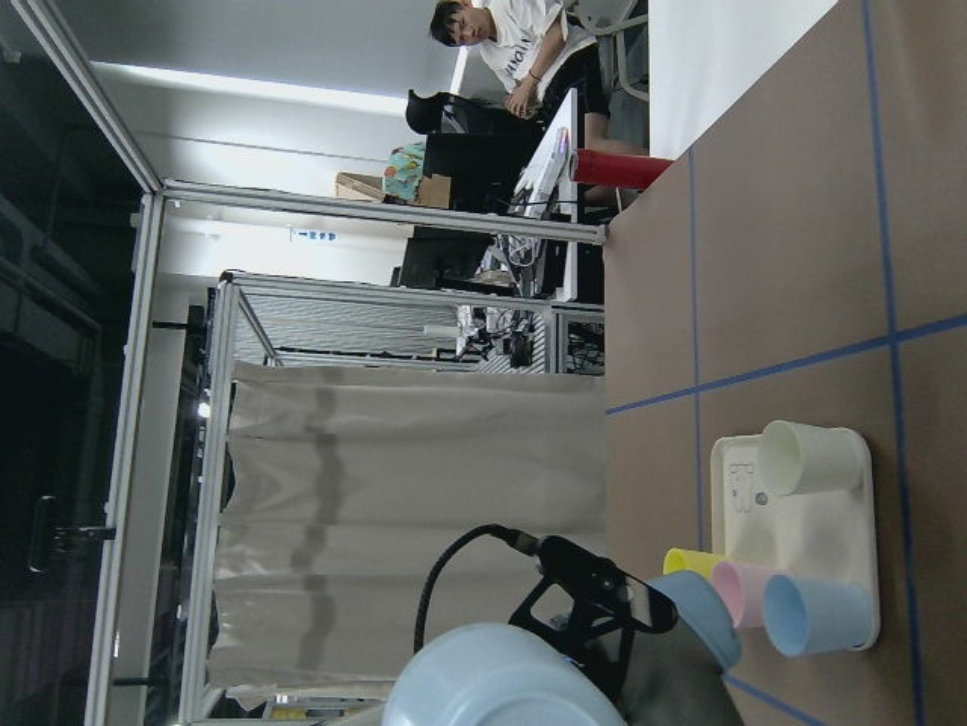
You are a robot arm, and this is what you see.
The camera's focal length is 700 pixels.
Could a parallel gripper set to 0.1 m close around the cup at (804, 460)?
yes

